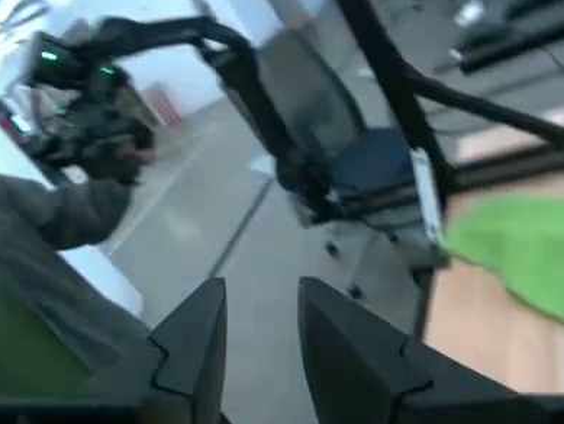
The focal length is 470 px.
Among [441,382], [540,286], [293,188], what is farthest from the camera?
[293,188]

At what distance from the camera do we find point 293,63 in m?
2.089

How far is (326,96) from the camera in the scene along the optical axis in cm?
212.3

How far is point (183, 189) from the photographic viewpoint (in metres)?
4.547

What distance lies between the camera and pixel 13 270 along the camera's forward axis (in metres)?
0.577

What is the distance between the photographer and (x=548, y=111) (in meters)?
0.899

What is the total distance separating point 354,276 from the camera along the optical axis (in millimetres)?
2131

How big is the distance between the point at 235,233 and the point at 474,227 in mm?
2534

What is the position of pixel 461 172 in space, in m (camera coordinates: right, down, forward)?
(0.315, -0.071, 0.876)

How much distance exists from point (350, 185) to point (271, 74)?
130.2 cm

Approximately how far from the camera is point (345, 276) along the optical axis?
2199 mm

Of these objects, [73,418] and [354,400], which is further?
[354,400]

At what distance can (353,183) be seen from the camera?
3.288ft

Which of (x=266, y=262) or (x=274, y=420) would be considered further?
(x=266, y=262)

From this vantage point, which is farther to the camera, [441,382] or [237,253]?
[237,253]

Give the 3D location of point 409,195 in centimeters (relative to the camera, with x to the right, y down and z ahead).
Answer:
(23.0, -3.0, 89.5)

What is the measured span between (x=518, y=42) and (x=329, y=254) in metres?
1.509

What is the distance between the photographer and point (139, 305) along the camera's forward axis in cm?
313.4

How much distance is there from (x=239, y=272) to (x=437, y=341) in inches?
86.58

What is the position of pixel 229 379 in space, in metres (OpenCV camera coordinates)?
(-0.237, 0.750, 2.080)

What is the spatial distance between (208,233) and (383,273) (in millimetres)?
1706

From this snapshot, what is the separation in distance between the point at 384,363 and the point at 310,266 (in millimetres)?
2380

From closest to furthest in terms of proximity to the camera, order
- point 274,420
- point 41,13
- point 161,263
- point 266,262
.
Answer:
point 274,420
point 266,262
point 161,263
point 41,13
